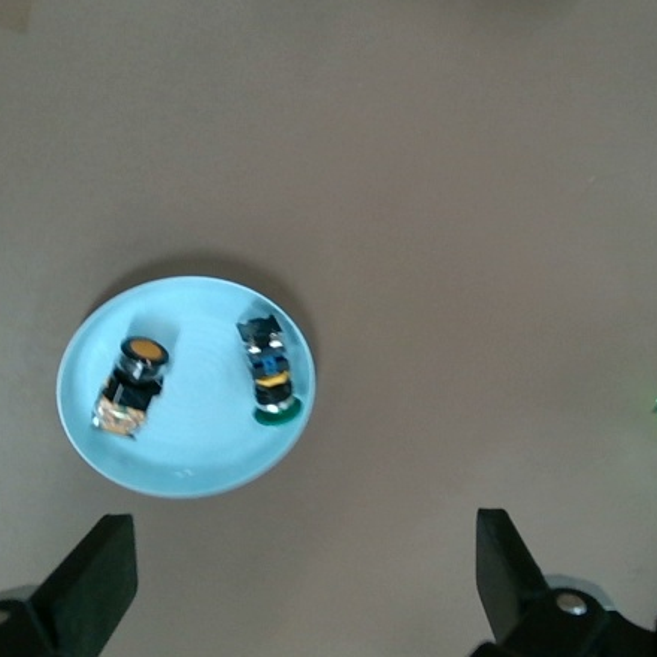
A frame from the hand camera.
The physical width of the light blue plate located at (x=200, y=447) comes out to 18.5 centimeters.
